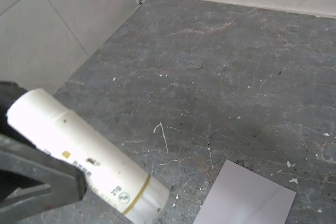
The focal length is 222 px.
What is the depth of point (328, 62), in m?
0.41
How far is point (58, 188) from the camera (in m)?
0.11
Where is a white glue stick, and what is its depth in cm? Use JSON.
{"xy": [85, 153], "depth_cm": 11.2}
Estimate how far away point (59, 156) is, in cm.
11.1
